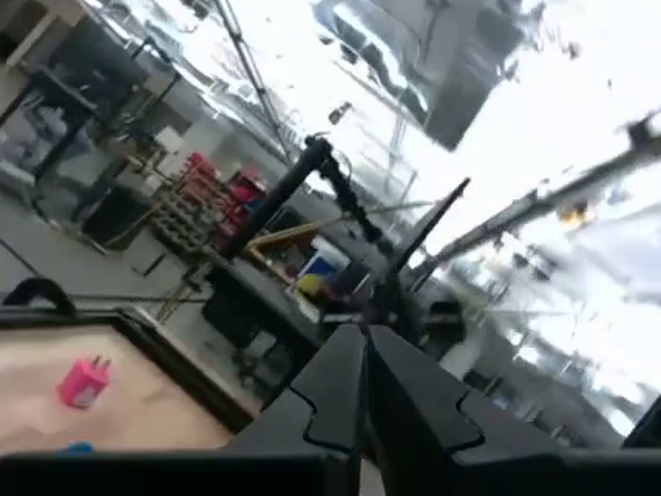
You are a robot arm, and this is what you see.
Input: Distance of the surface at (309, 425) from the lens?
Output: 6 cm
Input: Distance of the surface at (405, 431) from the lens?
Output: 7 cm
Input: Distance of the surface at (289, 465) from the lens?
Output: 3 cm
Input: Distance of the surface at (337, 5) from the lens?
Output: 334 cm
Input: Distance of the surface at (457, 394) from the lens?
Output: 7 cm
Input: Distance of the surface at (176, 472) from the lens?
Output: 3 cm
